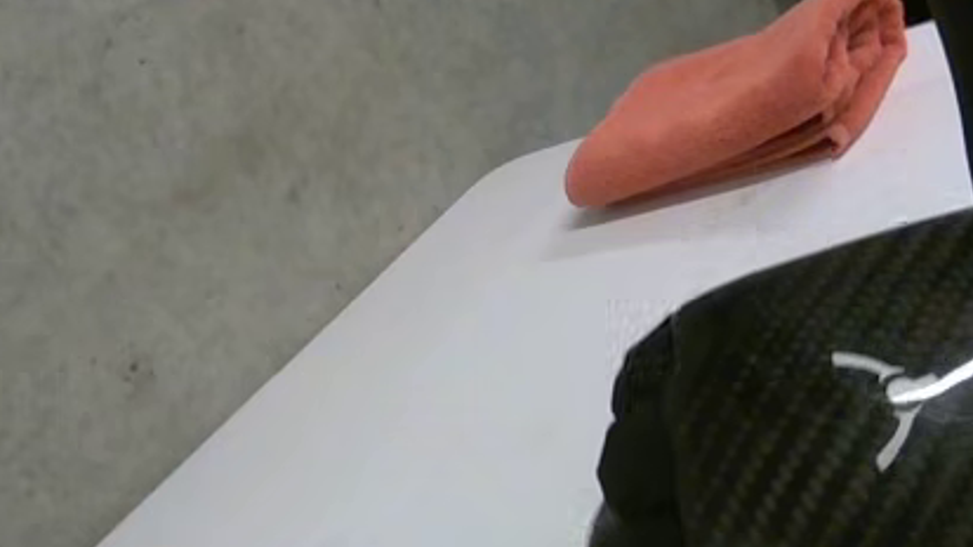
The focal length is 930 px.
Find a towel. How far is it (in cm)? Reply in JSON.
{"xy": [778, 97], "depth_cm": 55.6}
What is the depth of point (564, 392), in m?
0.478
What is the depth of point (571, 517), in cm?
38.3
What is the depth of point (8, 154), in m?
0.629
